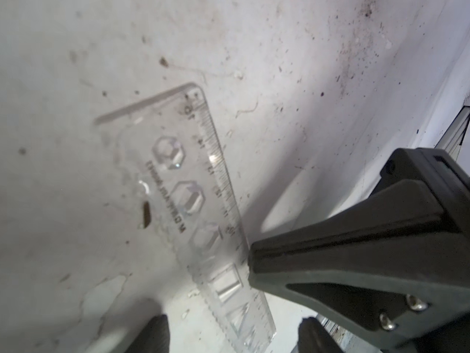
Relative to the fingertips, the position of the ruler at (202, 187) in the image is higher.
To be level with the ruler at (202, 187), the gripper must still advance 1.8 cm.
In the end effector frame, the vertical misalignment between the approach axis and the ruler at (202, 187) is 4.9 cm up.
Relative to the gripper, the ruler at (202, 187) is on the left.
